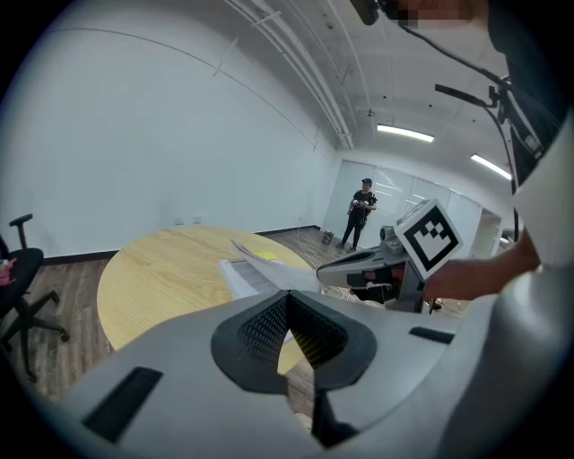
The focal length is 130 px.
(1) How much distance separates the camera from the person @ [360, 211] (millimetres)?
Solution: 2691 mm from the camera.
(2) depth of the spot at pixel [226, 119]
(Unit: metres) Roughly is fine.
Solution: It's about 1.22 m away.
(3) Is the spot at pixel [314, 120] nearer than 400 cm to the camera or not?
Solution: Yes
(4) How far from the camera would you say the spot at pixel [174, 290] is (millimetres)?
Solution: Looks like 214 mm.
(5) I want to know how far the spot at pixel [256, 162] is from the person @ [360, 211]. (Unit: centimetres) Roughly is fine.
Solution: Approximately 229 cm.
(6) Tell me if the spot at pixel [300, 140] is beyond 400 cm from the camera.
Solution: No
